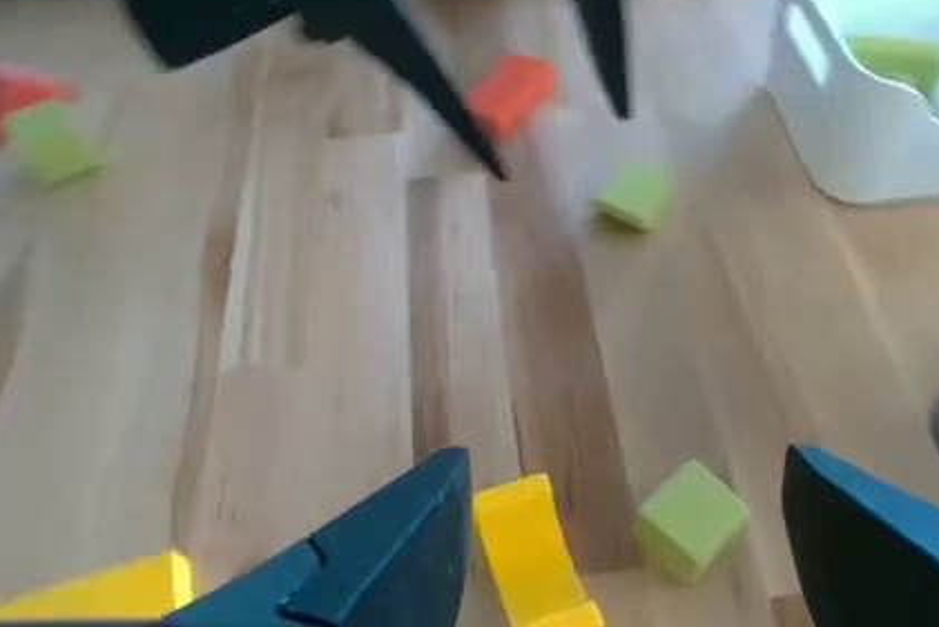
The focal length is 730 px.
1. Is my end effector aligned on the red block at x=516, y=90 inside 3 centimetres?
No
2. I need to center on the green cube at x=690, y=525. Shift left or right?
Right
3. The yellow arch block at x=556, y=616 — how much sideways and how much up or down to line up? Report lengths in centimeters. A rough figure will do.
Left 1 centimetre / down 12 centimetres
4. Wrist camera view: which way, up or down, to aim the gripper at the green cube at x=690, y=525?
Down
